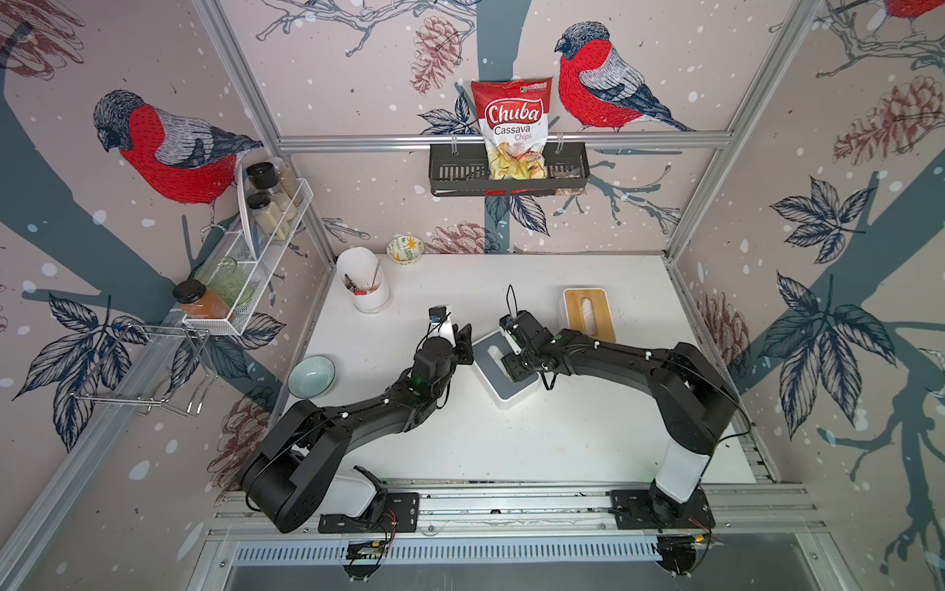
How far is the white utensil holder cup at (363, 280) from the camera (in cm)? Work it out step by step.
Real size ≈ 20.2 cm
Edge pixels: (353, 246), (373, 313)
Apparent size = √((373 − 353)² + (313 − 246)²) = 70 px
Focal length ≈ 360 px
Distance = focal length × real size / apparent size = 360 × 20.2 / 70 = 103.9 cm
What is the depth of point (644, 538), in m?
0.71
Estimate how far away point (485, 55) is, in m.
0.83
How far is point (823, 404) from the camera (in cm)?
72.6
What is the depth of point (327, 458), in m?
0.43
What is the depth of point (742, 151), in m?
0.94
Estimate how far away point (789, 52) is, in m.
0.78
